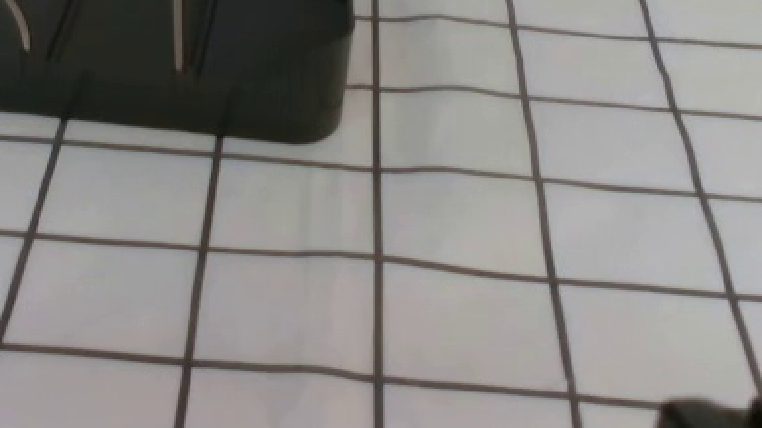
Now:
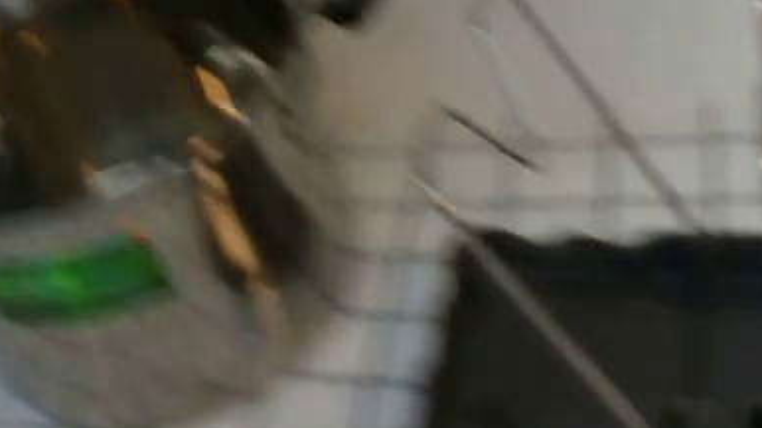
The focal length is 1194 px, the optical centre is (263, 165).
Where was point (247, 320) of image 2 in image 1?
out of view
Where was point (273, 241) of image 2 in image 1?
out of view
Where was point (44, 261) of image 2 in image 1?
out of view
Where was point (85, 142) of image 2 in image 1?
out of view
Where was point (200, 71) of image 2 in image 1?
out of view
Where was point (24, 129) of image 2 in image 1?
out of view
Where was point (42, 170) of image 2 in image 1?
out of view
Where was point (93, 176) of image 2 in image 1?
out of view
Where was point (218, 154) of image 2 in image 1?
out of view
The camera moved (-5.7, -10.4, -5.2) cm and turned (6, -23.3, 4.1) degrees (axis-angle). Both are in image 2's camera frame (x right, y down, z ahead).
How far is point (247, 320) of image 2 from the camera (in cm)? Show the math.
Match in image 1: out of view, so can't triangulate
Depth by eye: about 52.0 cm
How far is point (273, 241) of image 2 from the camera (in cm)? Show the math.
Match in image 1: out of view, so can't triangulate
Depth by eye: about 51.4 cm
